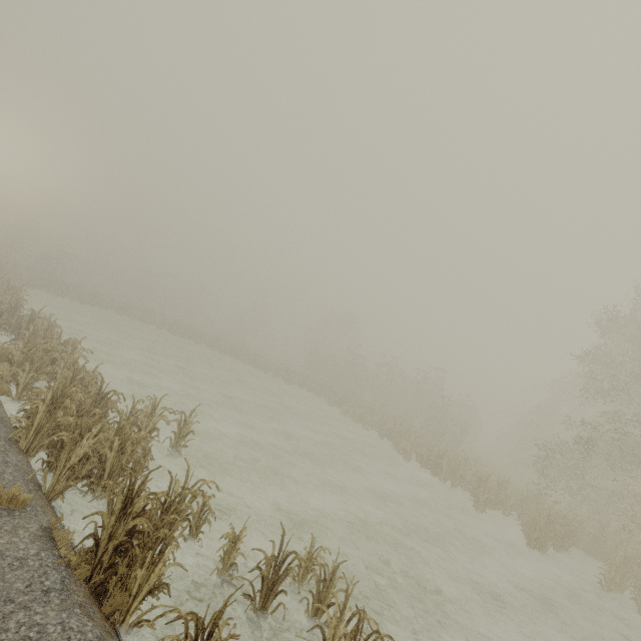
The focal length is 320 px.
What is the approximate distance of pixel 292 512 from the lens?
9250mm

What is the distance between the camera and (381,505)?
12.1 metres

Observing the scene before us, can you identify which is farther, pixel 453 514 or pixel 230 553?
pixel 453 514

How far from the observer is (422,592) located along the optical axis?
7.72m

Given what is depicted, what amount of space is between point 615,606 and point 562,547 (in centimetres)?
250

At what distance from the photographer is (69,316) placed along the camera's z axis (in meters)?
26.5

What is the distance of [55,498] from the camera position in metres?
5.52

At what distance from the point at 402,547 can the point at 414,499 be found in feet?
16.3

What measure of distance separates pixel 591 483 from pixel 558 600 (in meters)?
9.93

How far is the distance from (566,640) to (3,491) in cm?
1236

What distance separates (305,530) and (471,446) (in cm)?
3383

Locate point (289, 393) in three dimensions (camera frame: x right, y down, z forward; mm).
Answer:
(-3056, 7264, 32062)

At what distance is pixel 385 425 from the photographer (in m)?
23.3

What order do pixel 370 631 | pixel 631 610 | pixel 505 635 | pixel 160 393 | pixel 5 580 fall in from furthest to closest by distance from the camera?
pixel 160 393 > pixel 631 610 > pixel 505 635 > pixel 370 631 > pixel 5 580

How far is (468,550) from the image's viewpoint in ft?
35.7

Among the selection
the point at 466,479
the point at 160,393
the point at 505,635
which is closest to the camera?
the point at 505,635

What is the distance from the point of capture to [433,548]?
10141 mm

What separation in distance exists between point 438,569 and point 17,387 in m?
12.6

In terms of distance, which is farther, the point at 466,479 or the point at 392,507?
the point at 466,479

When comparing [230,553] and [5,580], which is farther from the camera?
[230,553]
